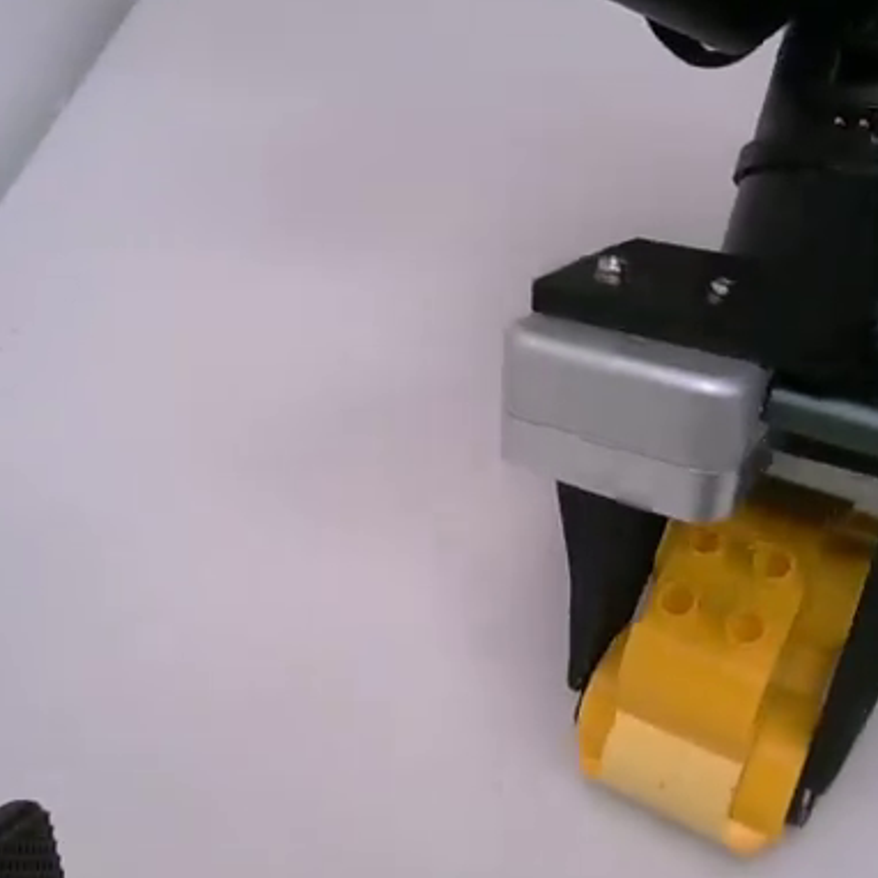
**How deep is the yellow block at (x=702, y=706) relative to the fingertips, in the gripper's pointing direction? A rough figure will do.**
about 10 centimeters

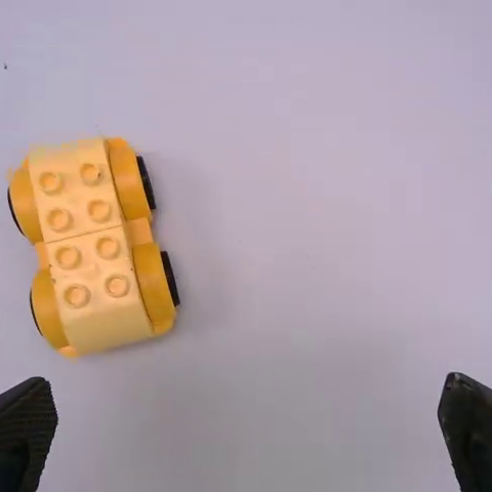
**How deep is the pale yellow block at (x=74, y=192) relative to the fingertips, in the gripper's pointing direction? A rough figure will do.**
about 9 centimeters

